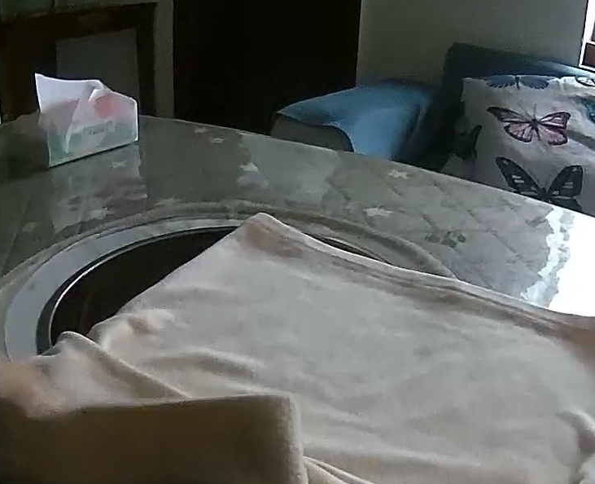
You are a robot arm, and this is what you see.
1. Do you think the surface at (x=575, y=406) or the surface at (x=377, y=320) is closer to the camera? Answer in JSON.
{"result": "surface at (x=575, y=406)"}
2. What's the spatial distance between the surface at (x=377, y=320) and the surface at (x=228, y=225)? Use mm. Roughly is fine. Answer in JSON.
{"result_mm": 171}
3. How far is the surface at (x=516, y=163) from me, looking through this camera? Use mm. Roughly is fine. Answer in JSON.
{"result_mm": 1438}
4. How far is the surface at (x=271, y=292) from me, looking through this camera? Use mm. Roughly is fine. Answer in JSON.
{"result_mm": 375}
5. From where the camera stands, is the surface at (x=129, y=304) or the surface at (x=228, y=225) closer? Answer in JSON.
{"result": "surface at (x=129, y=304)"}
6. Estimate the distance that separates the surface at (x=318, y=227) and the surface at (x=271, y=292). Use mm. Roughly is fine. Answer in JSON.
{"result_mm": 115}
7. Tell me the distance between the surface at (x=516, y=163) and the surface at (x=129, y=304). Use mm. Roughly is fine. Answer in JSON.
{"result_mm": 1285}
